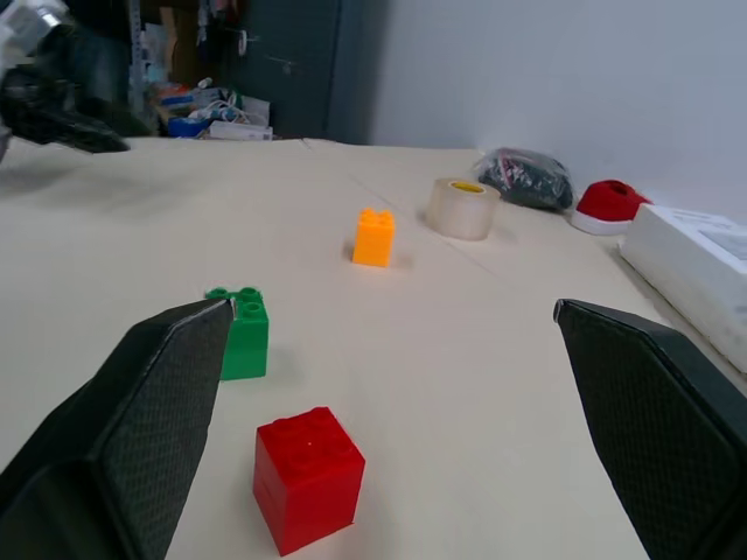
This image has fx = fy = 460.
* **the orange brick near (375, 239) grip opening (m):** 0.03
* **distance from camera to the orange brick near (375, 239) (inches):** 15
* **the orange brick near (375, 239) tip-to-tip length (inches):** 2
